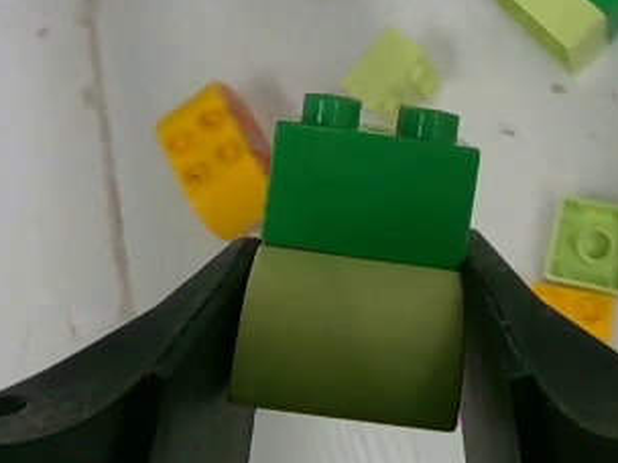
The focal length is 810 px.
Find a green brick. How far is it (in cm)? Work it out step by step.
Position in the image: (350, 191)
Opposite edges: (274, 166), (473, 194)
Size in pixels = √((473 − 274)² + (194 − 166)²) = 201 px
Actual size ≈ 3.2 cm
Depth = focal length × actual size ÷ size in pixels = 810 × 3.2 ÷ 201 = 12.9 cm
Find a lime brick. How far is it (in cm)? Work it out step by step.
Position in the image: (346, 336)
Opposite edges: (341, 416), (362, 259)
Size in pixels = √((362 − 341)² + (416 − 259)²) = 158 px
Actual size ≈ 2.3 cm
Depth = focal length × actual size ÷ size in pixels = 810 × 2.3 ÷ 158 = 11.8 cm
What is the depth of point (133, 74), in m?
0.389
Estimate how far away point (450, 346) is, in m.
0.112
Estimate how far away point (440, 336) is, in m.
0.112
